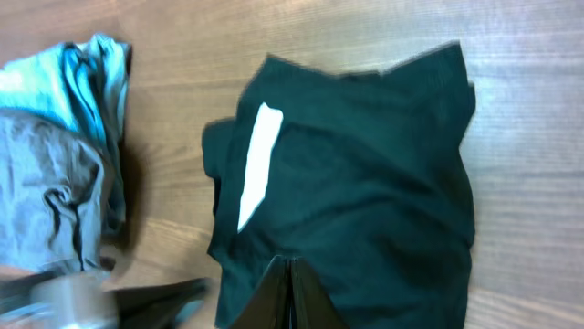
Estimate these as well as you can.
Distance of point <26, 230> from the lens? 16 inches.
Looking at this photo, what's the depth of point <278, 19>? 14 inches.
Point <486, 142> is how far from the camera? 11 inches.
What depth would a depth sensor at the camera report for point <64, 13>? 22 inches.
camera to point <456, 223> distance pls 11 inches.
Estimate the distance between the camera and point <454, 106>. 11 inches.
